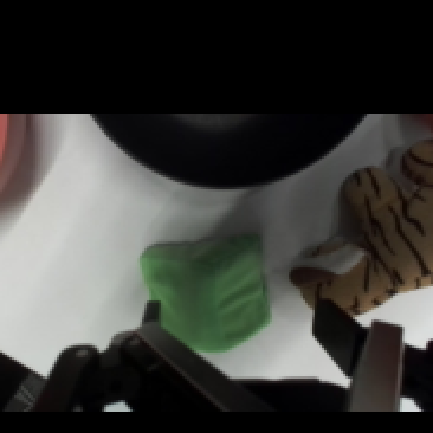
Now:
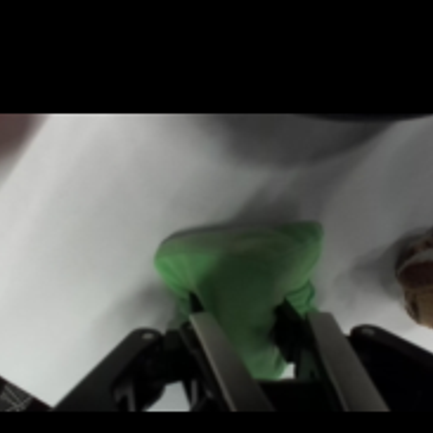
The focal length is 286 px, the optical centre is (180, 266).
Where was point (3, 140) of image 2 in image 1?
[13, 196]
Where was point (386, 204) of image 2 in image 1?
[288, 225]
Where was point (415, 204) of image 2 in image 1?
[310, 224]
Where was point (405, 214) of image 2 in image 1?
[303, 231]
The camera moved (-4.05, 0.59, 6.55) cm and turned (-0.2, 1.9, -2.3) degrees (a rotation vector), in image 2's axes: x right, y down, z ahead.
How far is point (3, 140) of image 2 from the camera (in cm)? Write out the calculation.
Match in image 1: (13, 196)
Lens distortion: small
Without the rotation = (13, 196) rotated by (0.2, -1.9, 2.3) degrees = (3, 187)
Shift in y = 187 - 140 = 47 px
Pixels from centre = 187 - 266 = -79 px
Depth = (focal length × move down - pixels from centre × move ahead) / shift = (286 × 0.59 - (-79) × 6.55) / 47 = (168.74 - (-517.45)) / 47 = 686.19 / 47 = 14.6 cm
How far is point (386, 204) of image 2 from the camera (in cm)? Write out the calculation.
Match in image 1: (288, 225)
Lens distortion: small
Without the rotation = (288, 225) rotated by (0.2, -1.9, 2.3) degrees = (279, 229)
Shift in x = 279 - 386 = -107 px
Pixels from centre = 279 - 180 = 99 px
Depth = (focal length × move right - pixels from centre × move ahead) / shift = (286 × (-4.05) - 99 × 6.55) / (-107) = (-1158.3 - 648.45) / (-107) = -1806.75 / (-107) = 16.9 cm
